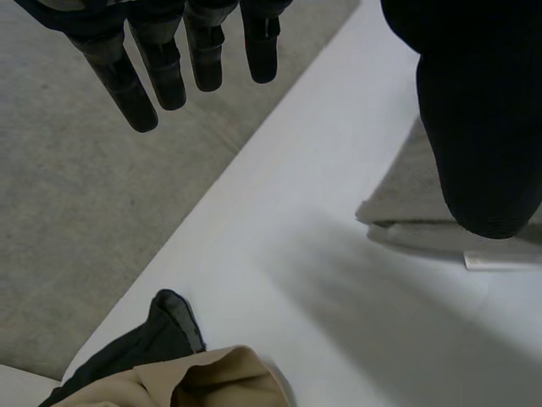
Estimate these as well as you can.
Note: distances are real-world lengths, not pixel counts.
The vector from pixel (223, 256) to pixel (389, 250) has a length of twenty-five centimetres.
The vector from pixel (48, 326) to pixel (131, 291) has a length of sixteen centimetres.
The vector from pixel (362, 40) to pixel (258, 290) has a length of forty-eight centimetres.
